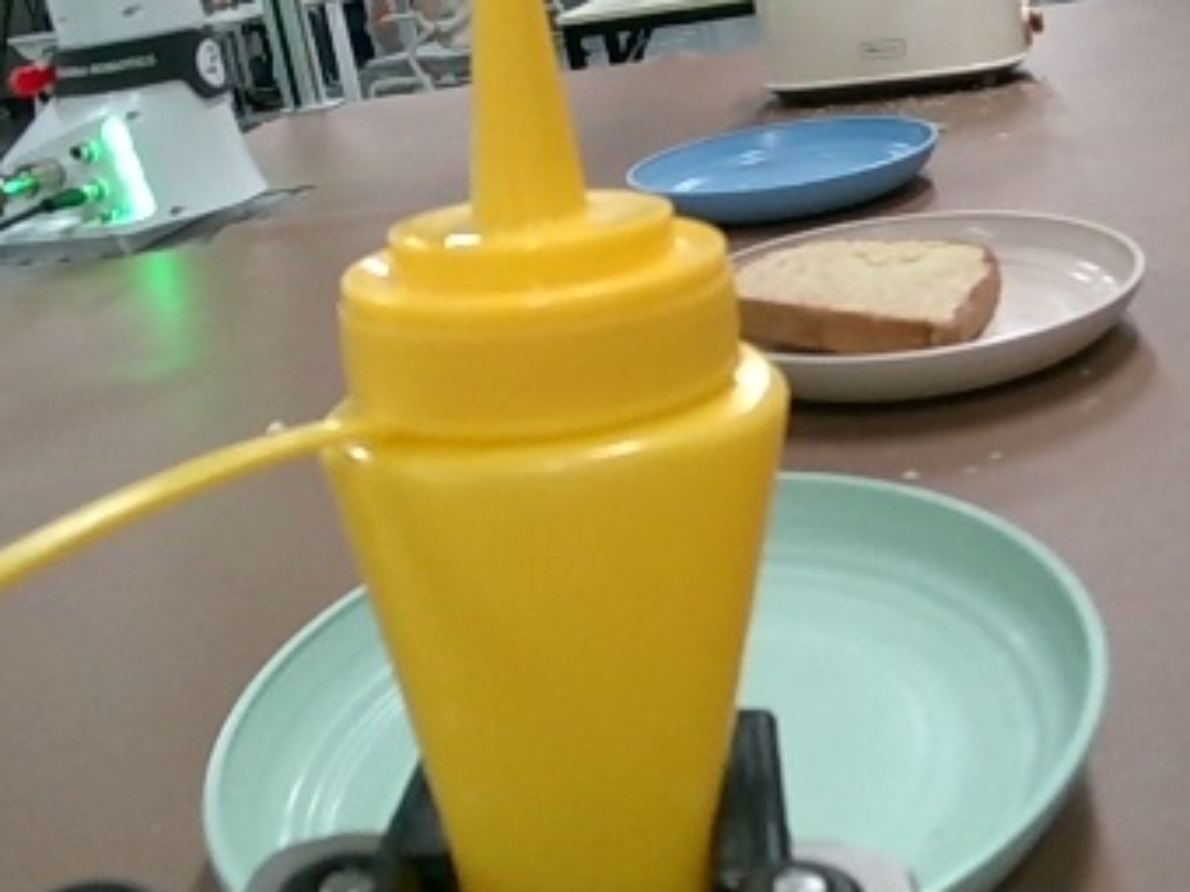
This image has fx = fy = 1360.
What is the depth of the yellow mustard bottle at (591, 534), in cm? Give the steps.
Real size ≈ 3.5 cm
Opposite edges: (342, 506), (756, 553)
Apparent size = √((756 − 342)² + (553 − 506)²) = 417 px
Distance = focal length × real size ÷ apparent size = 1360 × 3.5 ÷ 417 = 11.4 cm
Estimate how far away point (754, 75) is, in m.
1.416
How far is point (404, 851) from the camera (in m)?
0.125
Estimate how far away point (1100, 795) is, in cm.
28.2
